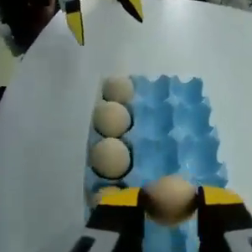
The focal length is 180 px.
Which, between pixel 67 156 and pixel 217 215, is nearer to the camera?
pixel 217 215

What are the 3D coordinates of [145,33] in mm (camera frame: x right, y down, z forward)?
(35, -196, 339)

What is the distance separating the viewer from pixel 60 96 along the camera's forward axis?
0.884 ft

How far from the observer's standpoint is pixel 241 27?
1.171 ft

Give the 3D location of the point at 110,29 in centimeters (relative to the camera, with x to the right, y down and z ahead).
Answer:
(-4.6, -21.2, 35.5)

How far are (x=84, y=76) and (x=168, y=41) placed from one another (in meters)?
0.183

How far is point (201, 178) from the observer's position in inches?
6.59

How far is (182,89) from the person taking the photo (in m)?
0.236

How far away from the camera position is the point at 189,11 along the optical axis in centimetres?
39.6

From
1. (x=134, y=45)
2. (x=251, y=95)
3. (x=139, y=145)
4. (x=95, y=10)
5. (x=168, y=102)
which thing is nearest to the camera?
(x=139, y=145)

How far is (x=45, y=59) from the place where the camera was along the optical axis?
32.2cm

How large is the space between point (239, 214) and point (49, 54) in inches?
15.38

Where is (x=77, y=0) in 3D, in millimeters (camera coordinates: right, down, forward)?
(-79, -165, 192)

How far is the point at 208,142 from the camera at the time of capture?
18.2cm

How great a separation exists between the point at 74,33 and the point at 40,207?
225mm

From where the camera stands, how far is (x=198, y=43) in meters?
0.317

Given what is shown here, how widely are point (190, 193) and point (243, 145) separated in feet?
0.512

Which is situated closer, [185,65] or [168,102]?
[168,102]

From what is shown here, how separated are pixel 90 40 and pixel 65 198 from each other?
0.984 ft

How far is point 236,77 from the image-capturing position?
0.867ft

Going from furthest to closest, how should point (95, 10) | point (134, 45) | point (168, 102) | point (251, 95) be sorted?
point (95, 10)
point (134, 45)
point (251, 95)
point (168, 102)

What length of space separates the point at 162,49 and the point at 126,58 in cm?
7.6

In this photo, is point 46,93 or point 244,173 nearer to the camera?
point 244,173
